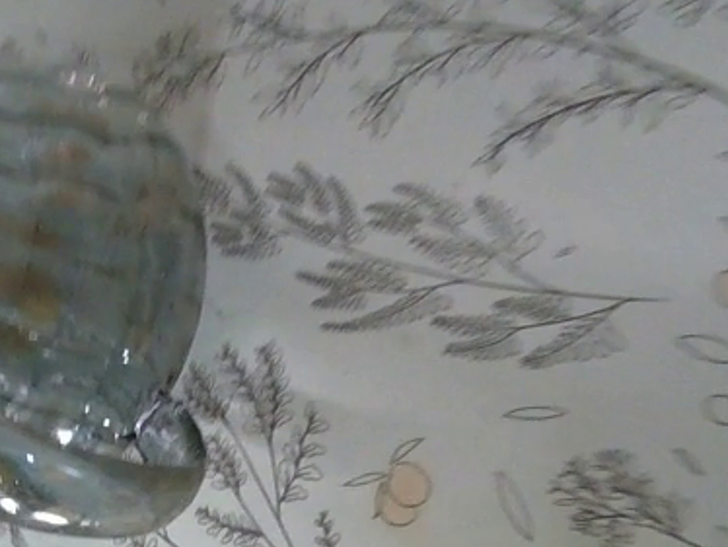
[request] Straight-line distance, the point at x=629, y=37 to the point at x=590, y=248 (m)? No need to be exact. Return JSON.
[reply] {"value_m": 0.04}
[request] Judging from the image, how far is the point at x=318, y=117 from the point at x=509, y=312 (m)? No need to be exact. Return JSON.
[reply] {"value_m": 0.06}
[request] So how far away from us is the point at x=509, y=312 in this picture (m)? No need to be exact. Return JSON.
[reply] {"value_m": 0.16}
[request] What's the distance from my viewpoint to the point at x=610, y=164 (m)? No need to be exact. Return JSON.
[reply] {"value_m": 0.16}
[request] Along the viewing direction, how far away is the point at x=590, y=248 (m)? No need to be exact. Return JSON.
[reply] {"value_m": 0.16}
